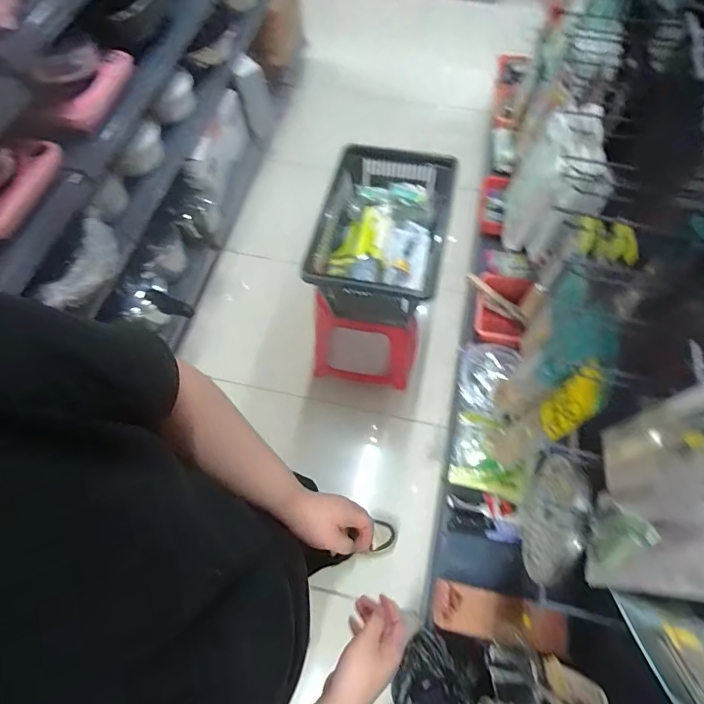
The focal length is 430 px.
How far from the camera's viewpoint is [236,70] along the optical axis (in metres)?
1.714

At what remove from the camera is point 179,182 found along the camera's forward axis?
1583 millimetres

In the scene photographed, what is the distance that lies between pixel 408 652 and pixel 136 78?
1.721 meters

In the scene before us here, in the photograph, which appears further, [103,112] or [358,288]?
[103,112]

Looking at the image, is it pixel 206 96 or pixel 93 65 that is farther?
pixel 206 96

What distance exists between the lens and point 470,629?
1.078 m

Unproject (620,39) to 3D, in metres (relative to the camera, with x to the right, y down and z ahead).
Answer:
(0.706, -0.821, 1.127)

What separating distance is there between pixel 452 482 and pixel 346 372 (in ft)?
1.737

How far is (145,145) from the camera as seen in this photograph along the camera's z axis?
1282 millimetres

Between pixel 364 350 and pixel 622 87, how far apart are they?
1042 millimetres

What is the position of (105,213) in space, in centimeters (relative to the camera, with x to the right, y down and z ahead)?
(-66.3, -37.1, 115.2)

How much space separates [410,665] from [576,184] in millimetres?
1172

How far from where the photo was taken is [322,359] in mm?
1538

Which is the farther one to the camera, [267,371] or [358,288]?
[267,371]

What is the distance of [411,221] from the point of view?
1.177 m

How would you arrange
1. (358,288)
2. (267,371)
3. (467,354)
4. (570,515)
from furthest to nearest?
(267,371)
(467,354)
(358,288)
(570,515)

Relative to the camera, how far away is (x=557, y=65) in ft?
4.452

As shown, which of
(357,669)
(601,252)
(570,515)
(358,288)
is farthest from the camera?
(358,288)

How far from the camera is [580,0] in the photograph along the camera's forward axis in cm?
117.4

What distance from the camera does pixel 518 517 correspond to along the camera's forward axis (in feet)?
4.050

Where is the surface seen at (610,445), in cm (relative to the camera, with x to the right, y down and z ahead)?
(36.4, 13.2, 60.5)

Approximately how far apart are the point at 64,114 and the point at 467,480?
1.416 meters

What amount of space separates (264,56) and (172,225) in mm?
1211
